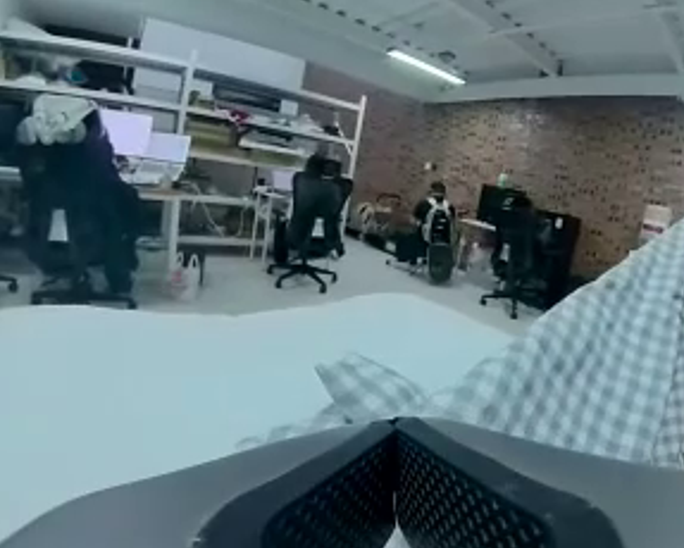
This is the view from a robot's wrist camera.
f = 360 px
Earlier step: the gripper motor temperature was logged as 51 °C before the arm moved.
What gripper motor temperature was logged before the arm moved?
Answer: The gripper motor temperature was logged as 51 °C.
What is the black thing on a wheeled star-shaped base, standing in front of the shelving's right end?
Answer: It is an office chair.
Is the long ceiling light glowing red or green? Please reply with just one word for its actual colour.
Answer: White
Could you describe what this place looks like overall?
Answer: It looks like a workshop or office with a patterned brick wall, tall white shelving and several desks with screens. Black office chairs stand around on a pale floor. In the foreground there is a white surface with checked fabric on the right, and the dark gripper is at the bottom edge.
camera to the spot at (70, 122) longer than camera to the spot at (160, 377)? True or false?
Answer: true
